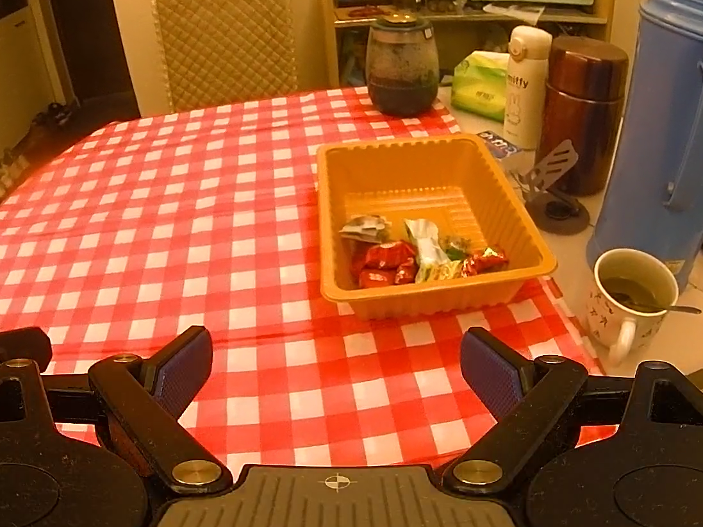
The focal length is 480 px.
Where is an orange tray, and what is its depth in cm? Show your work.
Position in the image: (520, 224)
Endpoints: (319, 234), (530, 217)
Span in pixels = sqrt((530 - 319)**2 + (234 - 217)**2) = 212 px
Physical span ~ 21.6 cm
Distance from the camera = focal length * physical span / span in pixels = 480 * 21.6 / 212 = 48.9 cm
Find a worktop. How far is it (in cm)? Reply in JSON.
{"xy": [184, 212], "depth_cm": 63.2}
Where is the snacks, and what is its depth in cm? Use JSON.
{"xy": [412, 254], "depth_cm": 49.3}
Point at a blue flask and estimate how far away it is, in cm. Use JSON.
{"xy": [677, 109], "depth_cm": 32.4}
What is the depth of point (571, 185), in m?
0.593
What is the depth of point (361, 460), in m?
0.340
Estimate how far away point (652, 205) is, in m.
0.386
